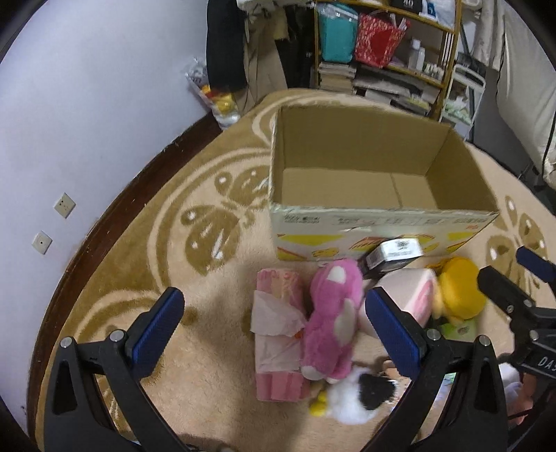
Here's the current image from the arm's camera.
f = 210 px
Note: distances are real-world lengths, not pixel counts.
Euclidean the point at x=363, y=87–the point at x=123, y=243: 119 centimetres
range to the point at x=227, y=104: 99 centimetres
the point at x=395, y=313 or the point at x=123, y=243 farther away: the point at x=123, y=243
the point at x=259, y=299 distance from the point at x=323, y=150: 20 centimetres
